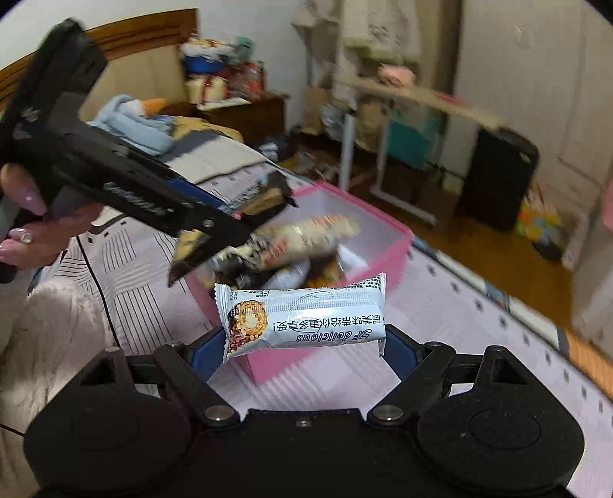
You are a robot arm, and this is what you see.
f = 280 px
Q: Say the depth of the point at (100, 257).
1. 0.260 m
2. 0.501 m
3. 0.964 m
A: 2.
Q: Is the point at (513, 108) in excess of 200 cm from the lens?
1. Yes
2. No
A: 2.
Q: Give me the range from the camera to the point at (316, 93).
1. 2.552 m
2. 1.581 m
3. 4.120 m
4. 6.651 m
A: 2.
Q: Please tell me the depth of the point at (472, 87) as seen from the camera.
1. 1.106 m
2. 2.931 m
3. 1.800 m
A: 1.
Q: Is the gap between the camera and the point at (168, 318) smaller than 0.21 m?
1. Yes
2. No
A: 2.
